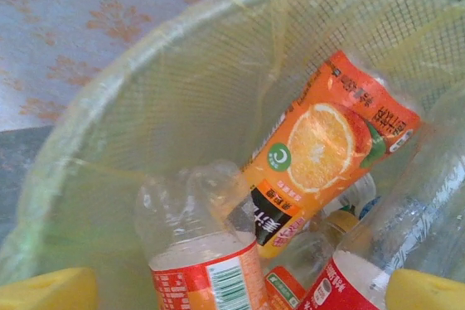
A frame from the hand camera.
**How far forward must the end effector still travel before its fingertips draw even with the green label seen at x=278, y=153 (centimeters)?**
9.6

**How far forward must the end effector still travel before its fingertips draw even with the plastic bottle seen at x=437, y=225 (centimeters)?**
5.6

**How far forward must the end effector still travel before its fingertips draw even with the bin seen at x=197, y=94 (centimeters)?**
10.2

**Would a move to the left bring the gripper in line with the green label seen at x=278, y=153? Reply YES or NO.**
NO

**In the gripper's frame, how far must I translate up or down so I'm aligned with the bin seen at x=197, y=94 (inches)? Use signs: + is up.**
1.2

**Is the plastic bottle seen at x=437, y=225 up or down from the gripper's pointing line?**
down

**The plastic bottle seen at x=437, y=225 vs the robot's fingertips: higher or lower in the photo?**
higher

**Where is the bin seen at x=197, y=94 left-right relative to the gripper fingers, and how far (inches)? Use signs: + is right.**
-0.9

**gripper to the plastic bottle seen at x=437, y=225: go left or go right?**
right

